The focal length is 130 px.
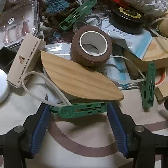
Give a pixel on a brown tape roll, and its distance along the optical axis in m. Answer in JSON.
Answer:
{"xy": [91, 47], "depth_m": 0.129}

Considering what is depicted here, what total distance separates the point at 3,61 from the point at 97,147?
0.129m

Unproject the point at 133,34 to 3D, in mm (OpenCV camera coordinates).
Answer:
(58, -55, 137)

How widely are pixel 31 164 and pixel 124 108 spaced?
110 millimetres

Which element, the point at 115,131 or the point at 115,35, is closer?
the point at 115,131

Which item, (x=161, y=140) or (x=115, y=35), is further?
(x=115, y=35)

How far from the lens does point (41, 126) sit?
8.7cm

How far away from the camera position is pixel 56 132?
11.7 cm

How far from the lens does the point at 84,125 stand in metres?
0.124

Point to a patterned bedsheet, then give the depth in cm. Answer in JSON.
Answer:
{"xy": [79, 148], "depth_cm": 11.6}

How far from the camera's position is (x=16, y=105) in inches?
4.71

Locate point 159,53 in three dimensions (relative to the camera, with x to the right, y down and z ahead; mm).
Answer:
(93, -35, 139)

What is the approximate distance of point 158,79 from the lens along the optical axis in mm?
153

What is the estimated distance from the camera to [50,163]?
0.344 feet

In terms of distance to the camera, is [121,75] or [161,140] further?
[121,75]

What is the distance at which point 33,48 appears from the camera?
113 mm

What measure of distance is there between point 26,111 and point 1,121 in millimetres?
29

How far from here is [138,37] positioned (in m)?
0.138

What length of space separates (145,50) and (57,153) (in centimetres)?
14.1

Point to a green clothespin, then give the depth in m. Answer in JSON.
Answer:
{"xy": [81, 110], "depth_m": 0.111}
